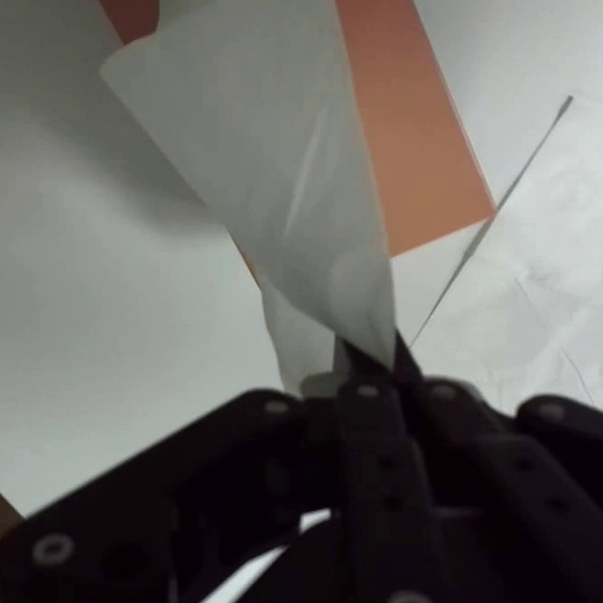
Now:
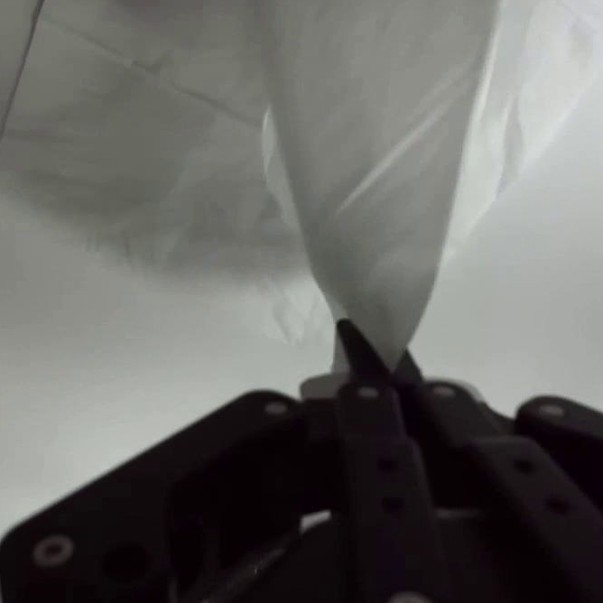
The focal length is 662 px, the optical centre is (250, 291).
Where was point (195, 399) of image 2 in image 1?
hidden
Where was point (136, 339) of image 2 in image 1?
hidden
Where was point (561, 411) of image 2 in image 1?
on the gripper
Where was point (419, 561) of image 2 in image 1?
on the gripper
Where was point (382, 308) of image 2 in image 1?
moved
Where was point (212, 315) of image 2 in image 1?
hidden
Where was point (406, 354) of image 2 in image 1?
on the gripper
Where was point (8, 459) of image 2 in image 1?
hidden
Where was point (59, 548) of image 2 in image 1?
on the gripper
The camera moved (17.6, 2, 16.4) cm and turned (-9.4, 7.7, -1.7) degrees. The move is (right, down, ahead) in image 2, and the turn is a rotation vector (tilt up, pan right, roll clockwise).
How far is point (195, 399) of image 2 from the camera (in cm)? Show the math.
In image 1: hidden, so can't triangulate
Depth by eye: about 39.6 cm
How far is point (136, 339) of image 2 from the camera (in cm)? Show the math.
In image 1: hidden, so can't triangulate
Depth by eye: about 37.2 cm
